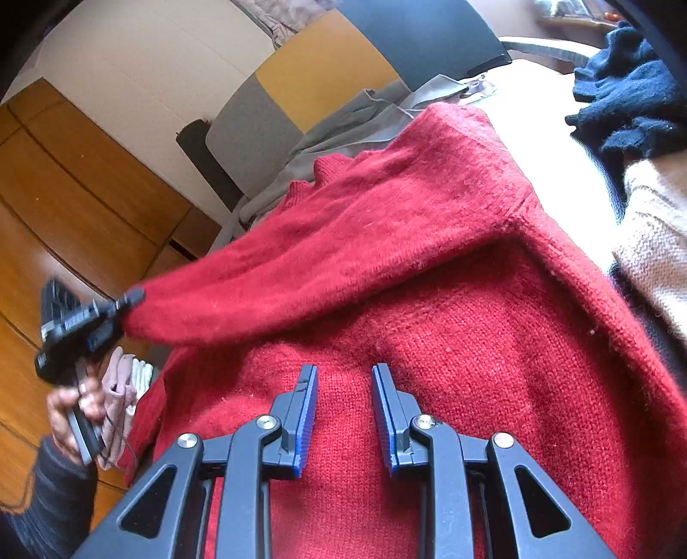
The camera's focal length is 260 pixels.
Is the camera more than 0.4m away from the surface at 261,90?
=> yes
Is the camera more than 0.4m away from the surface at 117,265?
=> yes
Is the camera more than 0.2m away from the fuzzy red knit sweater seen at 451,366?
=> no
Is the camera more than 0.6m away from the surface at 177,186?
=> yes
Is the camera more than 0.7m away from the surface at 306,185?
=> no
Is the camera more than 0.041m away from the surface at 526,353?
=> yes
